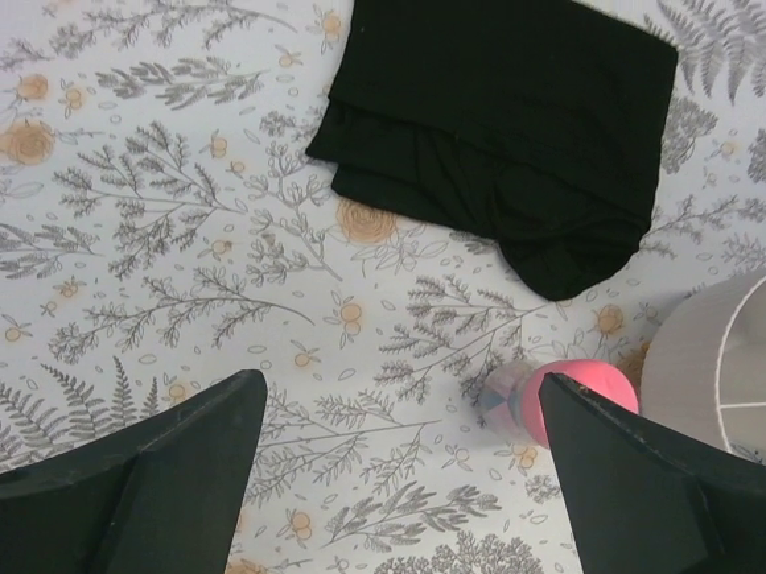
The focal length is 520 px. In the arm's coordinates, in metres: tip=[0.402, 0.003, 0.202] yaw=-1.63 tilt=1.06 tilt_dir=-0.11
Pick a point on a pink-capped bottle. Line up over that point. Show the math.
Pink-capped bottle: pixel (510, 403)
Where the gripper would land: (378, 402)
Gap right in the image: about 0.062 m
Gap up in the image: about -0.002 m
Image right, in the arm's axes = (cos(yaw), sin(yaw)) = (cos(-1.63), sin(-1.63)) = (-0.059, -0.998)
Image up, in the arm's axes = (-sin(yaw), cos(yaw)) = (0.998, -0.059)
Move = gap right * image right + gap up * image up = 0.062 * (-0.059, -0.998) + (-0.002) * (0.998, -0.059) = (-0.006, -0.062) m
Target = tip + move = (0.402, 0.003) + (-0.006, -0.062) = (0.396, -0.059) m
Distance to move = sqrt((-0.006)^2 + (-0.062)^2) = 0.062 m
Already lined up (within 0.02 m)? 0.062 >= 0.02, so no
